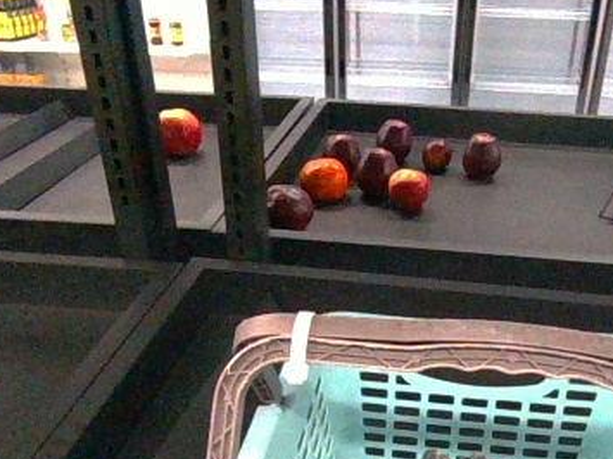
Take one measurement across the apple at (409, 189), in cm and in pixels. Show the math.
True span: about 7.4 cm
Endpoints: (409, 169), (409, 213)
Span in pixels = 213 - 169 = 44 px
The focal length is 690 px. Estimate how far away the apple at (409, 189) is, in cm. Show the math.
Distance = focal length * true span / span in pixels = 690 * 7.4 / 44 = 116.0 cm
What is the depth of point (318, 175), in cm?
121.9
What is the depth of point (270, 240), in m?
0.965
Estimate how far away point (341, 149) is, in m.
1.340
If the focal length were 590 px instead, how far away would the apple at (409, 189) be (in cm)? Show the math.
Distance = focal length * true span / span in pixels = 590 * 7.4 / 44 = 99.2 cm
